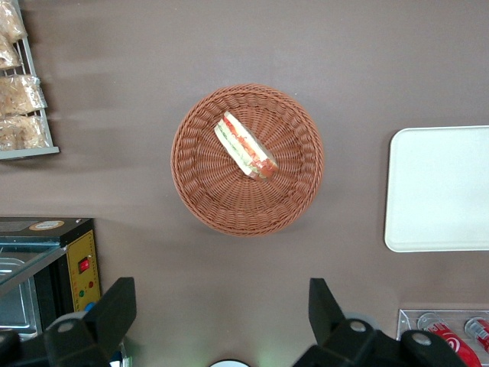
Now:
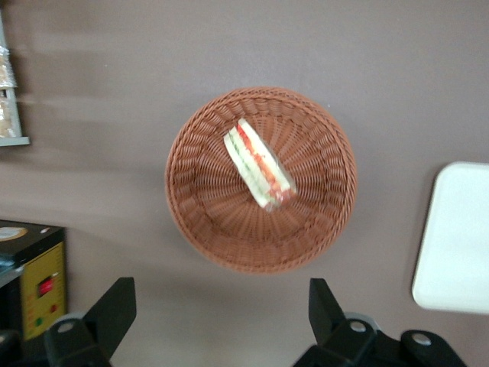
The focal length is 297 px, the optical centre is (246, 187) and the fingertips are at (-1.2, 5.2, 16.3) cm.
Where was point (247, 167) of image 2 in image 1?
[234, 147]
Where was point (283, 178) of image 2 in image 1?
[262, 152]
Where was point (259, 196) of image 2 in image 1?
[244, 167]
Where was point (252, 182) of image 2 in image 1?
[238, 158]
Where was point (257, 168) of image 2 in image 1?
[241, 147]
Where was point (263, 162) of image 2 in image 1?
[245, 141]
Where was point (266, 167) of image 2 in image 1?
[247, 145]
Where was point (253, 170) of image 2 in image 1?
[238, 149]
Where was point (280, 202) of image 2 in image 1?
[261, 170]
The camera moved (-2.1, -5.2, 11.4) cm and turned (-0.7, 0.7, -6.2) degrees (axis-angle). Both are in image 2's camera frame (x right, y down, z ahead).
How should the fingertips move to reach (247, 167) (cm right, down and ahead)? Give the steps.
Same point in image 1: (234, 147)
Lens distortion: small
Without the rotation = (234, 147) rotated by (0.7, -0.7, 6.2) degrees = (235, 142)
Parallax in y = 142 − 167 = -25 px
Pixels from centre = 142 − 187 = -45 px
Depth = (focal length × move down − pixels from centre × move ahead) ÷ parallax = (297 × (-5.2) − (-45) × 11.4) ÷ (-25) = (-1544.4 − (-513)) ÷ (-25) = -1031.4 ÷ (-25) = 41.3 cm
Right of the camera = (x − centre x) × depth ÷ focal length = (247 − 246) × 41.3 ÷ 297 = 0.1 cm
Down from the camera = (y − centre y) × depth ÷ focal length = (167 − 187) × 41.3 ÷ 297 = -2.8 cm
Offset = (right, down, depth) − fingertips = (0.1, -2.8, 41.3) − (-1.2, 5.2, 16.3) = (1.3, -8.0, 25.0) cm
Between the fingers? no
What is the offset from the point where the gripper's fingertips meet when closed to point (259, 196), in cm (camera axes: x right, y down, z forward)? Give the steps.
Same point in image 1: (244, 167)
Lens distortion: small
Without the rotation = (244, 167) rotated by (0.7, -0.7, 6.2) degrees = (243, 163)
Parallax in y = 163 − 196 = -33 px
Pixels from centre = 163 − 187 = -24 px
Depth = (focal length × move down − pixels from centre × move ahead) ÷ parallax = (297 × (-5.2) − (-24) × 11.4) ÷ (-33) = (-1544.4 − (-273.6)) ÷ (-33) = -1270.8 ÷ (-33) = 38.5 cm
Right of the camera = (x − centre x) × depth ÷ focal length = (259 − 246) × 38.5 ÷ 297 = 1.7 cm
Down from the camera = (y − centre y) × depth ÷ focal length = (196 − 187) × 38.5 ÷ 297 = 1.2 cm
Offset = (right, down, depth) − fingertips = (1.7, 1.2, 38.5) − (-1.2, 5.2, 16.3) = (2.9, -4.0, 22.2) cm
Between the fingers? no
